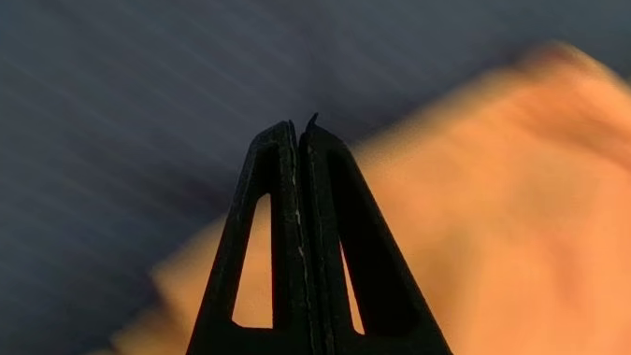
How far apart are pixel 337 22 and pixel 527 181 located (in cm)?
7.4

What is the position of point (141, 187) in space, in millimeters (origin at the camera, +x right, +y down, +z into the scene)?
(-49, 3, 167)

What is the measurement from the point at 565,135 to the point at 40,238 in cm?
15.7

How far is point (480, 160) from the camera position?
18.8cm

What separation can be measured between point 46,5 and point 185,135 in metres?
0.050

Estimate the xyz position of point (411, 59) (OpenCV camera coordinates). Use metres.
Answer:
(0.028, -0.035, 0.183)

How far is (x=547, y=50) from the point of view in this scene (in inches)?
7.79

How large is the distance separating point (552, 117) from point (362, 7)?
69 mm

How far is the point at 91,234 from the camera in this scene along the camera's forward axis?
0.539 ft

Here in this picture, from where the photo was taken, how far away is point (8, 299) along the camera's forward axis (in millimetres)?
160

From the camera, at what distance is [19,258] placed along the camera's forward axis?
0.519ft

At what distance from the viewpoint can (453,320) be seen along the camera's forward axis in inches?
7.19

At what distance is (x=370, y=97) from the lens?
7.15 inches

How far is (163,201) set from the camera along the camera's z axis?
17.1cm

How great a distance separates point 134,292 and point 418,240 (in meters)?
0.083

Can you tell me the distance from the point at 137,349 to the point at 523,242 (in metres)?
0.118

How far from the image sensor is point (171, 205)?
0.172m

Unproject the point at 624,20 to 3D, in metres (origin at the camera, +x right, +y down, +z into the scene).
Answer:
(0.098, -0.050, 0.205)
